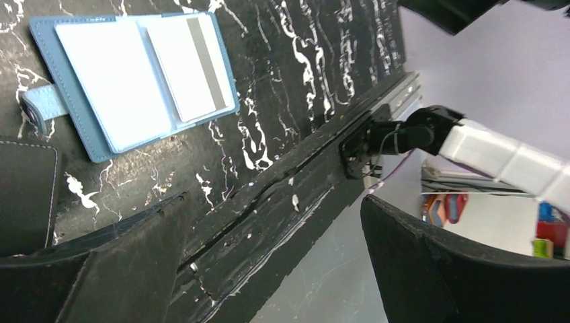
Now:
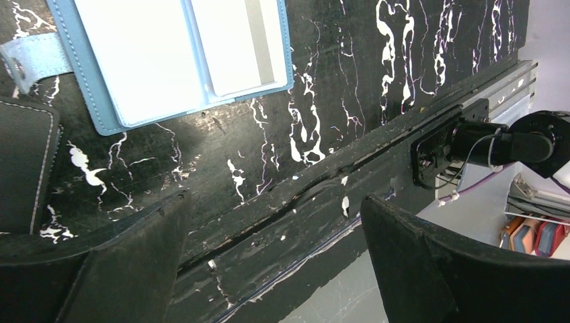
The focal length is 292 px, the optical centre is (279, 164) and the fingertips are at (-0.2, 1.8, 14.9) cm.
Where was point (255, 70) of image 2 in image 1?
[209, 98]
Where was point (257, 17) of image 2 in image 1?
[206, 58]
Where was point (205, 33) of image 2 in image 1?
[168, 73]
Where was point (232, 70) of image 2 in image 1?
[193, 99]
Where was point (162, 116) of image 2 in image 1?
[144, 141]
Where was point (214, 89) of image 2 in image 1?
[179, 116]
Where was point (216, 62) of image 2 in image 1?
[178, 95]
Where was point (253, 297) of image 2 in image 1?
[232, 291]
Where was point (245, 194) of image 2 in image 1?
[213, 201]
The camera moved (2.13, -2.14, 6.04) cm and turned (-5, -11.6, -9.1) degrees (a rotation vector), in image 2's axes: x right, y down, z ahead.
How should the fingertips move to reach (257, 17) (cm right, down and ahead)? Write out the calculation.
In image 1: (206, 58)
Lens distortion: small
With the camera's turn undone = (206, 58) rotated by (5, 11.6, 9.1) degrees = (285, 25)
Disparity in x = 285 - 257 = 28 px
Pixels from centre = 285 - 279 = 6 px
Depth = (focal length * move right - pixels from centre * move ahead) / disparity = (292 * 2.13 - 6 * 6.04) / 28 = (621.96 - 36.24) / 28 = 585.72 / 28 = 20.9 cm
Right of the camera = (x - centre x) * depth / focal length = (257 - 279) * 20.9 / 292 = -1.6 cm
Down from the camera = (y - centre y) * depth / focal length = (17 - 164) * 20.9 / 292 = -10.5 cm
Offset = (right, down, depth) - fingertips = (-1.6, -10.5, 20.9) - (-0.2, 1.8, 14.9) = (-1.4, -12.3, 6.0) cm
Is that point where the fingertips would close? no
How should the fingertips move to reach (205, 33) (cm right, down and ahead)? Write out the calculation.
In image 1: (168, 73)
Lens distortion: small
With the camera's turn undone = (168, 73) rotated by (5, 11.6, 9.1) degrees = (246, 38)
Disparity in x = 246 - 205 = 41 px
Pixels from centre = 246 - 279 = -33 px
Depth = (focal length * move right - pixels from centre * move ahead) / disparity = (292 * 2.13 - (-33) * 6.04) / 41 = (621.96 - (-199.32)) / 41 = 821.28 / 41 = 20.0 cm
Right of the camera = (x - centre x) * depth / focal length = (205 - 279) * 20.0 / 292 = -5.1 cm
Down from the camera = (y - centre y) * depth / focal length = (33 - 164) * 20.0 / 292 = -9.0 cm
Offset = (right, down, depth) - fingertips = (-5.1, -9.0, 20.0) - (-0.2, 1.8, 14.9) = (-4.9, -10.8, 5.1) cm
Is that point where the fingertips would close? no
